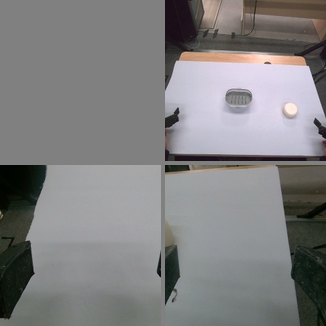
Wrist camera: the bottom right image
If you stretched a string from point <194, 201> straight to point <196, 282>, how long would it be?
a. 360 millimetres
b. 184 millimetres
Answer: b
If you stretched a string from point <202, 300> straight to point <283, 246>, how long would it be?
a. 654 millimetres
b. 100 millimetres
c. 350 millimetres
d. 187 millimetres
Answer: b
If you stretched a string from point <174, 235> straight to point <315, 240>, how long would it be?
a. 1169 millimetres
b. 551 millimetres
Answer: a
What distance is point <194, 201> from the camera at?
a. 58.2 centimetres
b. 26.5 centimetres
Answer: b
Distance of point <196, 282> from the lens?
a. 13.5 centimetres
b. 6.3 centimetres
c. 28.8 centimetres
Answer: a
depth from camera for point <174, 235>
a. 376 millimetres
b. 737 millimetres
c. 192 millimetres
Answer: c
